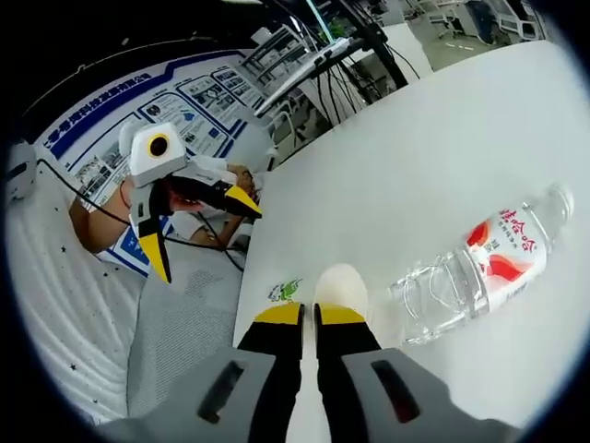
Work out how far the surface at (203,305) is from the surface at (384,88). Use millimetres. About 2277 millimetres.
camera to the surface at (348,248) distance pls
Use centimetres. About 20.7 centimetres.
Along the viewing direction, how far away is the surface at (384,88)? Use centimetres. About 163.0 centimetres.
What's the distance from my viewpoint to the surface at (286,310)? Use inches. About 3.8 inches.
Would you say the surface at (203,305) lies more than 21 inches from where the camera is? No.
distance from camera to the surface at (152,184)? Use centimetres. About 17.7 centimetres.
